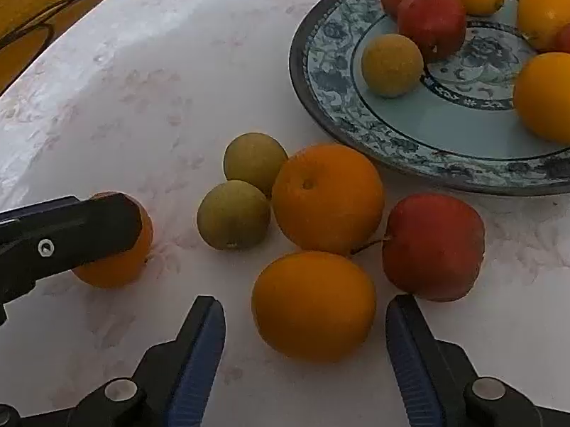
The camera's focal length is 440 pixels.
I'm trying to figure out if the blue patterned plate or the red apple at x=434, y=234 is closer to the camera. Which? The red apple is closest.
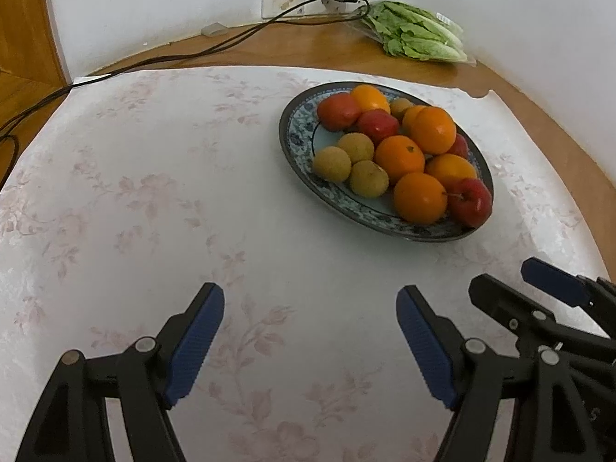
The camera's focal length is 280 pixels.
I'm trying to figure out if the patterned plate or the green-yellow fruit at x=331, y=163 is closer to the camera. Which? The green-yellow fruit is closest.
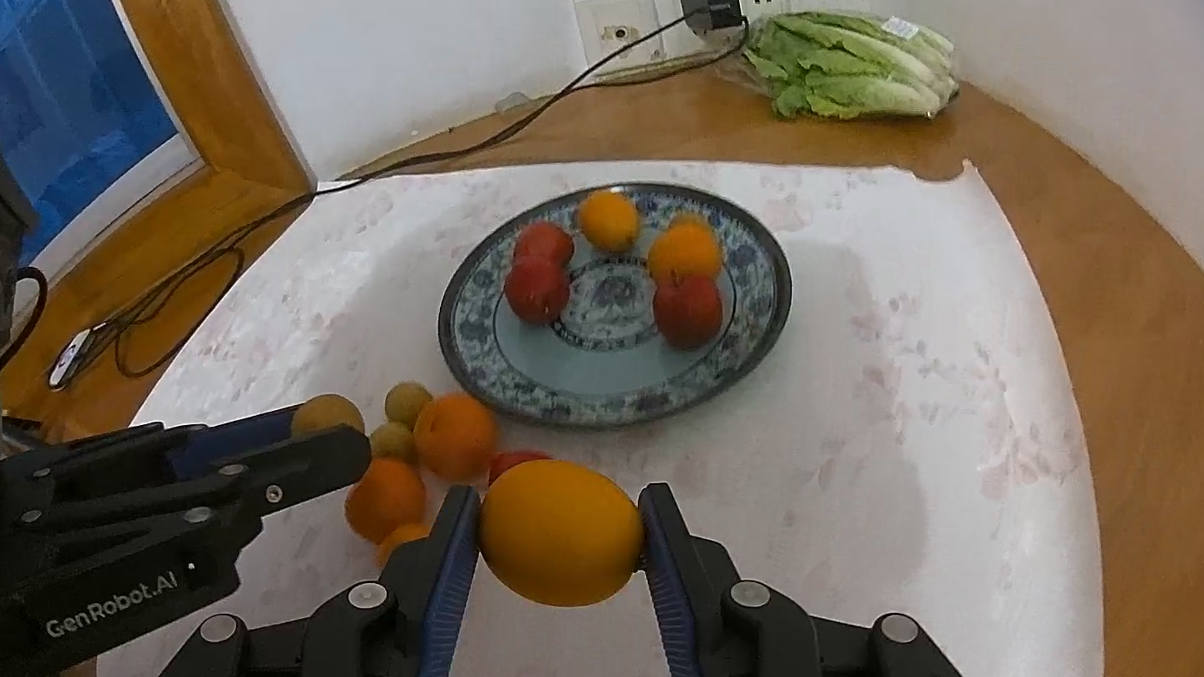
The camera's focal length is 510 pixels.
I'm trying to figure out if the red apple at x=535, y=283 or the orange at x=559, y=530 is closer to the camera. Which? The orange is closest.
